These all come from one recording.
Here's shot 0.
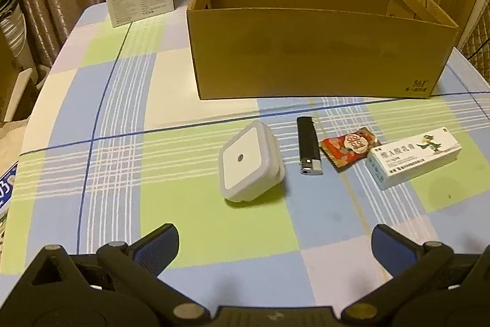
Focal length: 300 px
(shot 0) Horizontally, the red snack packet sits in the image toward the right.
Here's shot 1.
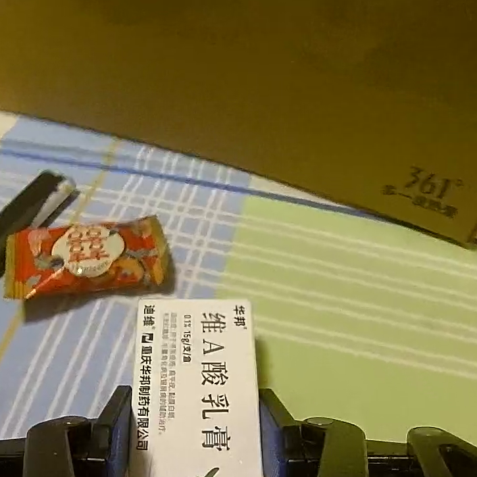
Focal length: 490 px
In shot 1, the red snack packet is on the left.
